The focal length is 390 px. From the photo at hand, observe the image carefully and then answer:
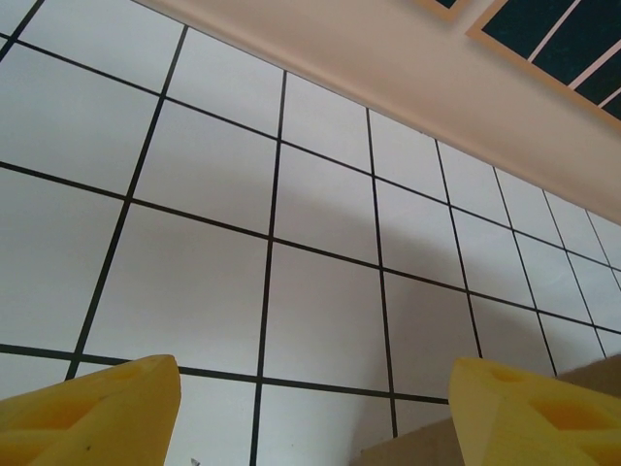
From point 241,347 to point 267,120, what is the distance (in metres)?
0.20

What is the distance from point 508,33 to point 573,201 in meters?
0.32

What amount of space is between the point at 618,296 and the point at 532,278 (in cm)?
17.7

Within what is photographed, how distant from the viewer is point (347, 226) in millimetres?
327

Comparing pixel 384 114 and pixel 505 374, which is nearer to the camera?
pixel 505 374

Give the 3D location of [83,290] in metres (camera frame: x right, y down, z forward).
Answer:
(-0.124, 0.031, 0.210)

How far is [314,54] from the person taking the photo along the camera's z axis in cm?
41.0

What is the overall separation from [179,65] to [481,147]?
389 mm

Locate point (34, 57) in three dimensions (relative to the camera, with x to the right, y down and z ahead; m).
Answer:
(-0.189, -0.122, 0.262)

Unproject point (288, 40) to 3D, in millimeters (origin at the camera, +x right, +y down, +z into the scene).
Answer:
(-21, -203, 397)

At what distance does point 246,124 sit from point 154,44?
10.2cm

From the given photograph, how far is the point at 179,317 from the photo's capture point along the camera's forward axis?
0.23 metres

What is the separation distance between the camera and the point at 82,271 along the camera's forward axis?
214 millimetres

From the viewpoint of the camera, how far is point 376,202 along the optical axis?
0.36 m

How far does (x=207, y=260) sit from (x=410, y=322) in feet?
0.55

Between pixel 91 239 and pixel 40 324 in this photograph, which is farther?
pixel 91 239

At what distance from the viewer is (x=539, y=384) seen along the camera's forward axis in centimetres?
7.3

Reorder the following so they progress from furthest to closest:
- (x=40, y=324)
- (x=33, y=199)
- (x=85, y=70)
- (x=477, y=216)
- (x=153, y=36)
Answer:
(x=477, y=216), (x=153, y=36), (x=85, y=70), (x=33, y=199), (x=40, y=324)

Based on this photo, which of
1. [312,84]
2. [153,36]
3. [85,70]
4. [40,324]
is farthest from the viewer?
[312,84]

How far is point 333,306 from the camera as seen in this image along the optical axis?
0.925ft

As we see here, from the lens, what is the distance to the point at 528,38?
39.2cm

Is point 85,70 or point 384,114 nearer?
point 85,70

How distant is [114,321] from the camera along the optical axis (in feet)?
0.69
